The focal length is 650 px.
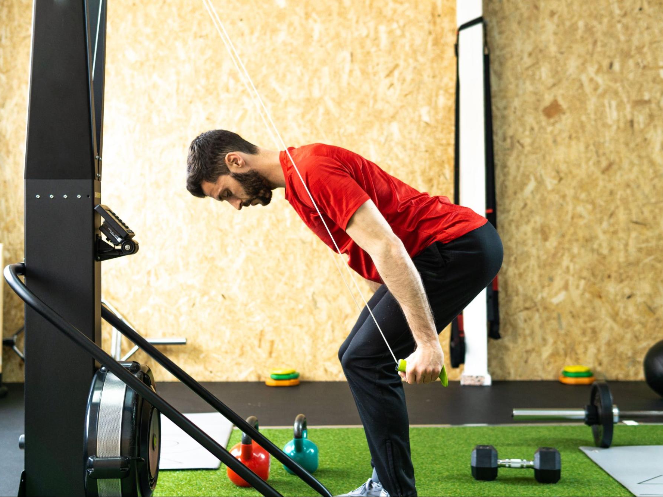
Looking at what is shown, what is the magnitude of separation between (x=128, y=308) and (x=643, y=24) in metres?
3.74

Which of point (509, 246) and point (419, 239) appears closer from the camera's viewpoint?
point (419, 239)

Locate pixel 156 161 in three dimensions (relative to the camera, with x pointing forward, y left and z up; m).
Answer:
(4.16, 1.12, 0.56)

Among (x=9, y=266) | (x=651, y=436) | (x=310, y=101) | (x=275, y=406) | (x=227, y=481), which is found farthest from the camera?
(x=310, y=101)

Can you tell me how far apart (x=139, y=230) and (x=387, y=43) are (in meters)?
2.00

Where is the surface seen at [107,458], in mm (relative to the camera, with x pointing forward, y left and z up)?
(1442, 499, -468)

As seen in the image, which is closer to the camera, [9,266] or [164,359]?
[9,266]

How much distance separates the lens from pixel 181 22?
414 centimetres

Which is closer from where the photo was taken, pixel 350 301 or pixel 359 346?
pixel 359 346

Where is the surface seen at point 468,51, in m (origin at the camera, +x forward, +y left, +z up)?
(4.04, -0.85, 1.22)

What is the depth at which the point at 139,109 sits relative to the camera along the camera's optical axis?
4.15 meters

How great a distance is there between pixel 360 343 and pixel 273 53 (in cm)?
281

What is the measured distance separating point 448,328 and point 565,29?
2054 mm

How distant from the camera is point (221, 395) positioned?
12.5 feet

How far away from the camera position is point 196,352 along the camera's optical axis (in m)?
4.17

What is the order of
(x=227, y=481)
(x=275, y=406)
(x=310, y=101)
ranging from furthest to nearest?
1. (x=310, y=101)
2. (x=275, y=406)
3. (x=227, y=481)

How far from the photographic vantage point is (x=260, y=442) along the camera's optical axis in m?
1.89

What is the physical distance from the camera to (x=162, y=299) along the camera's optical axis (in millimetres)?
4175

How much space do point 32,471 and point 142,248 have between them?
8.95 feet

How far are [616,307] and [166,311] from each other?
2.89 m

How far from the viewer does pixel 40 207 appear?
1.53m

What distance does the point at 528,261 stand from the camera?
13.7 ft

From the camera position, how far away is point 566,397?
3676 mm
